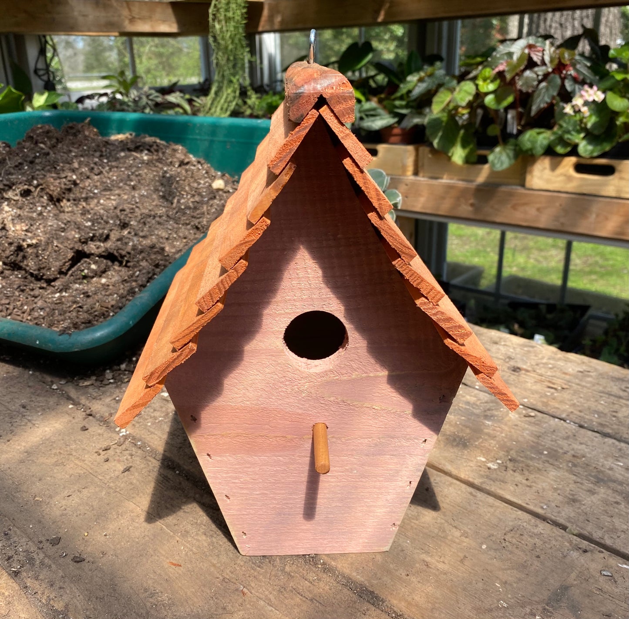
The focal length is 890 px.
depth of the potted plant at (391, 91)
198.4 centimeters
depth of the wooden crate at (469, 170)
173.2 centimeters
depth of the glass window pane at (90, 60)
252.8 centimeters
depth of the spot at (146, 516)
110.8 centimeters
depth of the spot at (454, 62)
223.4 centimeters
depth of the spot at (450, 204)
175.9 centimeters
